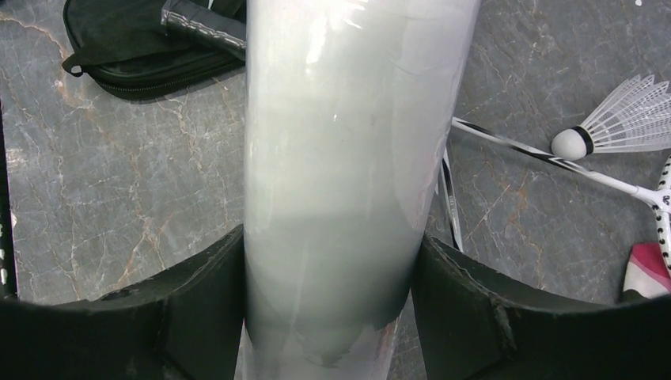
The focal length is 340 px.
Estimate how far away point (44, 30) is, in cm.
26.8
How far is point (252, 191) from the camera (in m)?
0.101
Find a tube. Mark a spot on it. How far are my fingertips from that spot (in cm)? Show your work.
Where the fingertips would meet: pixel (330, 229), depth: about 15.0 cm
Tube: pixel (357, 61), depth: about 7.8 cm
Ahead = object depth - fingertip depth = 7.8 - 15.0 = -7.2 cm
Right of the fingertips: about 0.7 cm
Down from the fingertips: about -4.6 cm
Distance = sqrt(ahead^2 + right^2 + down^2) = sqrt((-7.2)^2 + 0.7^2 + (-4.6)^2) = 8.6 cm
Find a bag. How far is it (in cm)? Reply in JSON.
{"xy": [141, 62], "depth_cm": 25.1}
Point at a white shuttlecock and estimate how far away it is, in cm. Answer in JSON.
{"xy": [627, 124], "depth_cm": 26.0}
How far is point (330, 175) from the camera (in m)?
0.087
